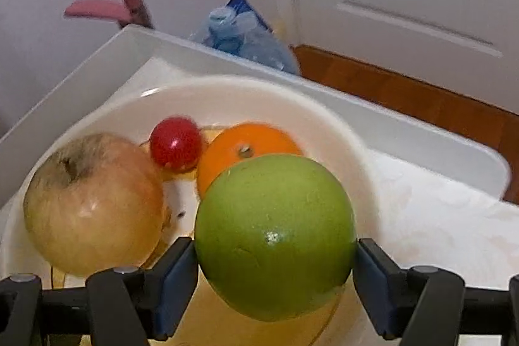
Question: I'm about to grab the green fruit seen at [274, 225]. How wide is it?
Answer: 45 mm

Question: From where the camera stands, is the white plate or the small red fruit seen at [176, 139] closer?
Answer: the white plate

